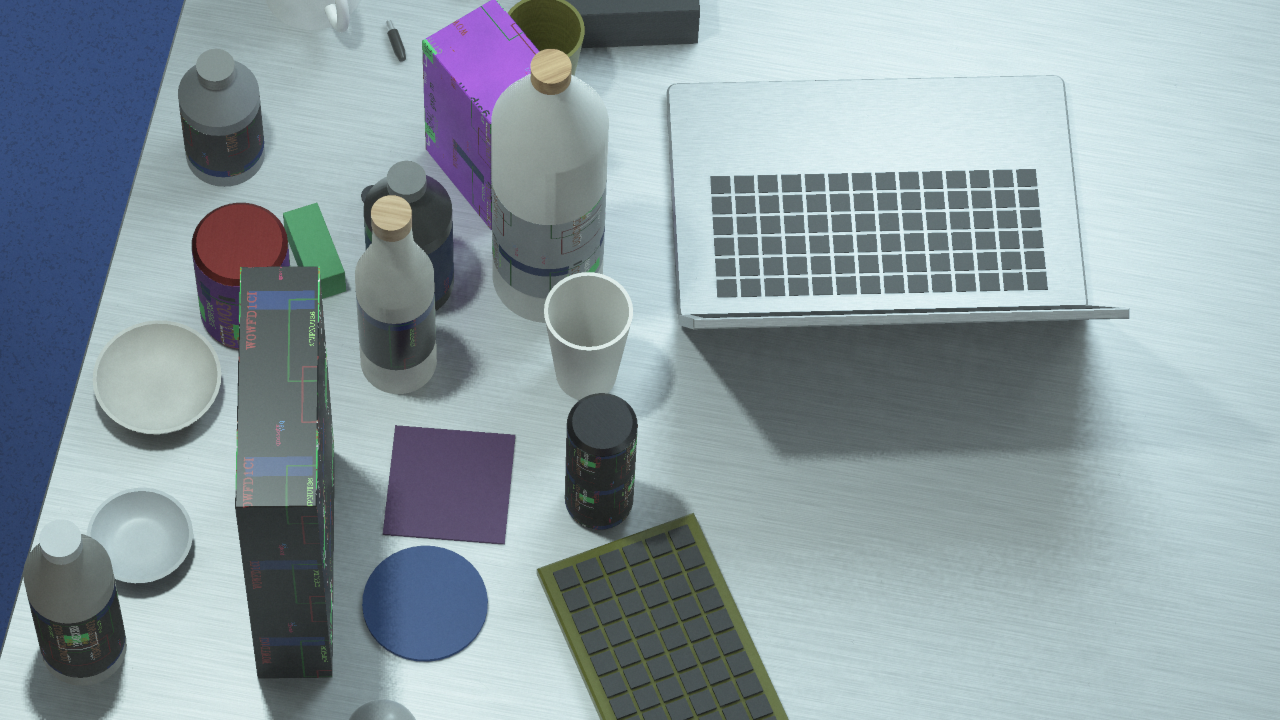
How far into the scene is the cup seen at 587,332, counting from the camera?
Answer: 11 ft
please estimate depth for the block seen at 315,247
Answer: 11 ft
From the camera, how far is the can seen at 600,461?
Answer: 10 ft
